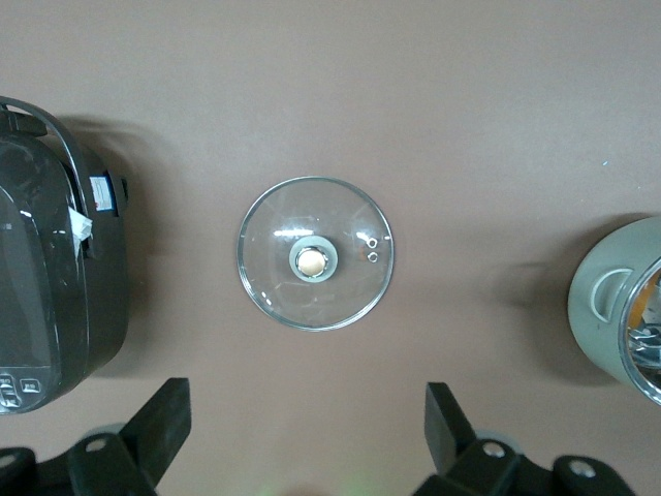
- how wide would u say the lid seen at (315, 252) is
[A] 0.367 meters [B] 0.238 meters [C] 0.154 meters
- [B] 0.238 meters
